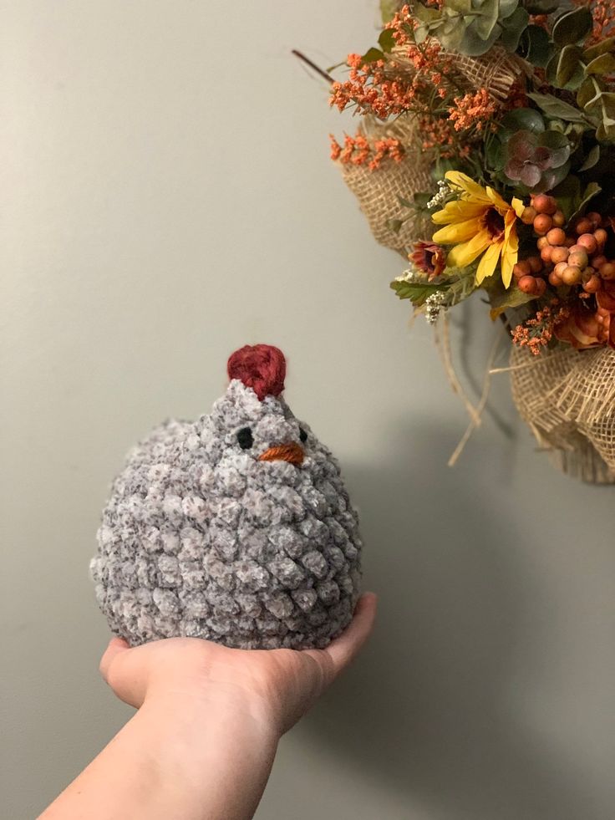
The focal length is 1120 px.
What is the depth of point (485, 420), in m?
0.794
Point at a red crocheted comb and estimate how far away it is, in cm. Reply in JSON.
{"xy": [259, 369], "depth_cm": 60.4}
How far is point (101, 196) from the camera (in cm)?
75.3
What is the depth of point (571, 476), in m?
0.799
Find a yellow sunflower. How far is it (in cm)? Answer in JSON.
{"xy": [480, 228], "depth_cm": 62.9}
